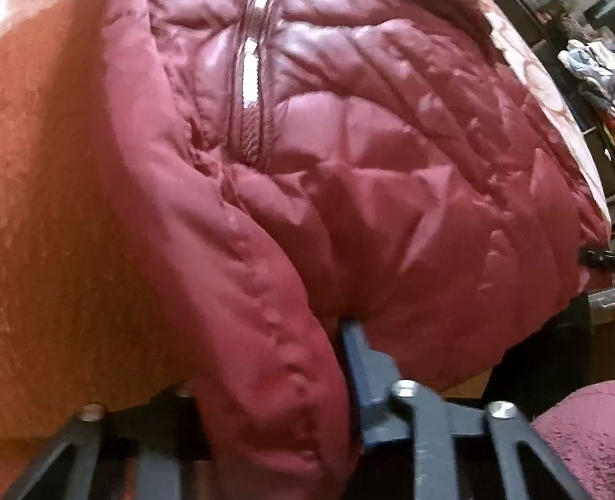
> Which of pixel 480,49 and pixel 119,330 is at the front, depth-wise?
pixel 119,330
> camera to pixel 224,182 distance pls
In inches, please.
3.7
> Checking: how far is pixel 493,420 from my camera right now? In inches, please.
2.5
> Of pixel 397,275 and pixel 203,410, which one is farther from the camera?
pixel 397,275
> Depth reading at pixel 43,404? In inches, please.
3.3
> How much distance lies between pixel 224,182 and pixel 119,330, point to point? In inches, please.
2.8
